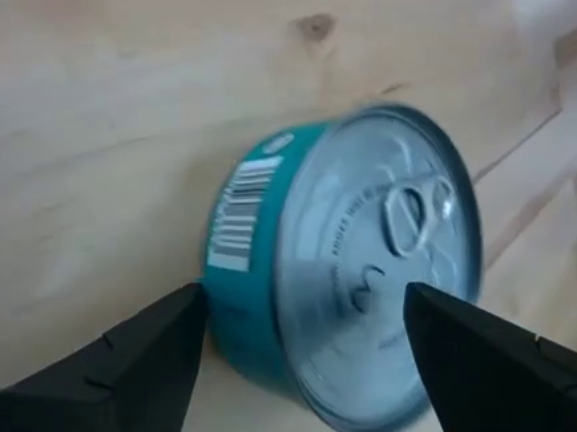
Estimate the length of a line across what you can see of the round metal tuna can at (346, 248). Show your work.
Actual span ≈ 8.2 cm
Edge pixels: (280, 392), (411, 109)
Span in the image = √((411 − 280)² + (392 − 109)²) = 312 px
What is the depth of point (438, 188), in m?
0.126
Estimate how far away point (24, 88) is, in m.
0.089
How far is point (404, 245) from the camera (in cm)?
11.5
